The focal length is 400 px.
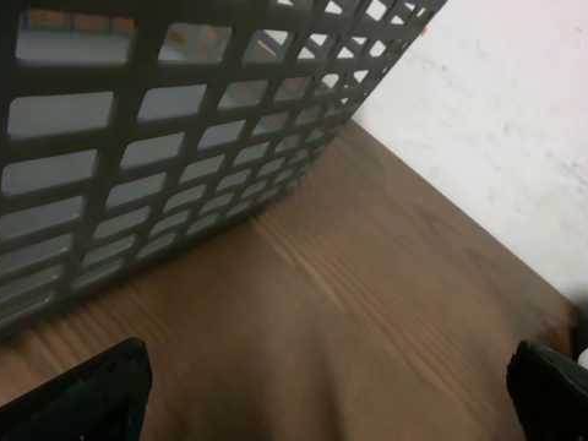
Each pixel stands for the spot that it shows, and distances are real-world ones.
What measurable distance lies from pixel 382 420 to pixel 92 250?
22.7cm

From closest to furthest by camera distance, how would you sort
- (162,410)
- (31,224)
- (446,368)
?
(31,224) < (162,410) < (446,368)

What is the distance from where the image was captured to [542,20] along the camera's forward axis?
467 millimetres

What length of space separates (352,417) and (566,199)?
452 mm

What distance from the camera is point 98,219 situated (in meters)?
0.167

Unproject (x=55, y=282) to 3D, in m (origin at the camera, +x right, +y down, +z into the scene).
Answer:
(-0.108, 0.028, 0.189)

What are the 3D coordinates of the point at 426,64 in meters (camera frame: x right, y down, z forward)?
(0.191, -0.224, 0.553)

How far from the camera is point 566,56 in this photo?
0.466 m

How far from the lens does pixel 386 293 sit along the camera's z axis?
0.384 m

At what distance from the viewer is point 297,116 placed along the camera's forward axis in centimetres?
22.6

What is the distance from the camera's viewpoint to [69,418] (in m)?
0.070

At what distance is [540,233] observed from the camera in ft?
1.827

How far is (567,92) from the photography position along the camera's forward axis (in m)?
0.476

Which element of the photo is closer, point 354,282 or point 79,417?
point 79,417

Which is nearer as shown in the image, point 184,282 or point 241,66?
point 241,66

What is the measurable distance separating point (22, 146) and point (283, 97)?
11.9 centimetres

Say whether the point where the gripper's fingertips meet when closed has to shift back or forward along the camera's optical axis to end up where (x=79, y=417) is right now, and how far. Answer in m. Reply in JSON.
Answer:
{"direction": "back", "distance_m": 0.022}

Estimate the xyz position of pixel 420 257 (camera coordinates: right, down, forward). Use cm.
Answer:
(14.9, 4.4, 45.5)

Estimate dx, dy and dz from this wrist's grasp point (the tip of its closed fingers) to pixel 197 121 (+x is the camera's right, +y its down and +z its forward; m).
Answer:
(-0.044, -0.072, 0.064)

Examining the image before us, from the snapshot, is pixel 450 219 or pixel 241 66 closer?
pixel 241 66

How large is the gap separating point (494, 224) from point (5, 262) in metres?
0.600

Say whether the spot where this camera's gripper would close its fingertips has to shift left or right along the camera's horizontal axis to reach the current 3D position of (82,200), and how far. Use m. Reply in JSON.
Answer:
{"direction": "left", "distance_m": 0.084}

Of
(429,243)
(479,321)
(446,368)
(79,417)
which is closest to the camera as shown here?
(79,417)

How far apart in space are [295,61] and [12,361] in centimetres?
20.6

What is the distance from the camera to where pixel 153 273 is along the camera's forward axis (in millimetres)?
285

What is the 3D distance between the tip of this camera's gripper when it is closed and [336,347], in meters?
0.228

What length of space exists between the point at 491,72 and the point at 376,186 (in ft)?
0.722
